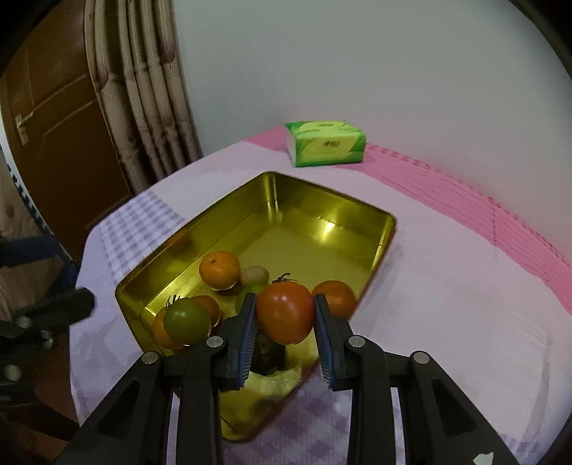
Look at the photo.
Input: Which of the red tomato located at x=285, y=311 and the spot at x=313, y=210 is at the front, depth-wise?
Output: Going with the red tomato located at x=285, y=311.
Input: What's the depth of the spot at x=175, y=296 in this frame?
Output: Its depth is about 8.0 inches.
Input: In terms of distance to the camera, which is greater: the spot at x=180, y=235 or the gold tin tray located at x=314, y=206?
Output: The farther one is the gold tin tray located at x=314, y=206.
